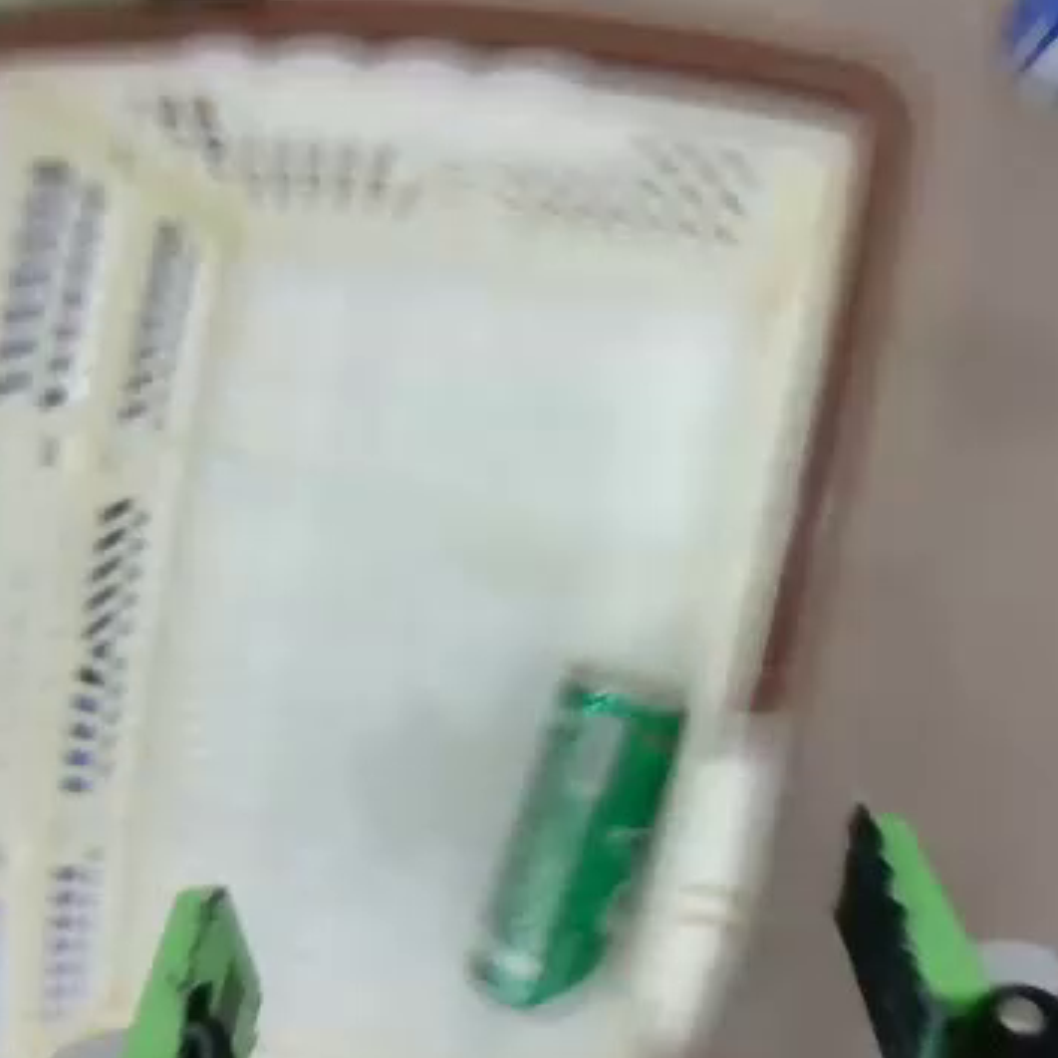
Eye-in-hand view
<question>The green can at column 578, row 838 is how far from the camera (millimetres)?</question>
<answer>I'd say 395 mm.</answer>
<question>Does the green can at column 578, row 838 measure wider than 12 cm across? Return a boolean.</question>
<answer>false</answer>
